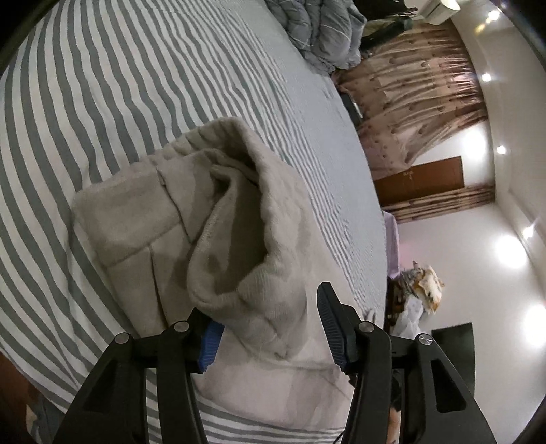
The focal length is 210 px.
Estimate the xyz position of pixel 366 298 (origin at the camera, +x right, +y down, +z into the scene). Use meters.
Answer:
(0.315, 0.231, 0.630)

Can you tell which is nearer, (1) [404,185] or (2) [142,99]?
(2) [142,99]

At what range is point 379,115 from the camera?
8.436 ft

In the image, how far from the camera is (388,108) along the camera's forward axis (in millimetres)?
2432

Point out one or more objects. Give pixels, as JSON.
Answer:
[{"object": "grey-and-white striped bedsheet", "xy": [102, 85]}, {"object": "pale beige fleece pants", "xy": [218, 239]}]

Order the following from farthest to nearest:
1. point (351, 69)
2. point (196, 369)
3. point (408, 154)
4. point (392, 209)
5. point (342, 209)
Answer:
point (392, 209) > point (408, 154) > point (351, 69) > point (342, 209) > point (196, 369)

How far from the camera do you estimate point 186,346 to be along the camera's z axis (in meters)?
0.066

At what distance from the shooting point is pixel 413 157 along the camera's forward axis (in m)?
2.749

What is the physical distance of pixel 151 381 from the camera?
0.333 ft

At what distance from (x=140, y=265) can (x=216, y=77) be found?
0.762 feet

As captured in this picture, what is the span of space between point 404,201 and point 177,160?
3.993 meters

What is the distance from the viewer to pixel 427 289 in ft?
5.767

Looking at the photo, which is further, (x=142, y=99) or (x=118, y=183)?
(x=142, y=99)

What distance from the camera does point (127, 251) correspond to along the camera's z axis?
98 millimetres

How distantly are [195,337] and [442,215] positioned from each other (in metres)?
4.315

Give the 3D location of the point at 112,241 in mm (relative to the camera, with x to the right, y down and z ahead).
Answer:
(-88, 6, 91)

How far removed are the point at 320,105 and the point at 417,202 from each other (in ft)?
11.307

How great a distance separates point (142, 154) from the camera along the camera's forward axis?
0.129 meters
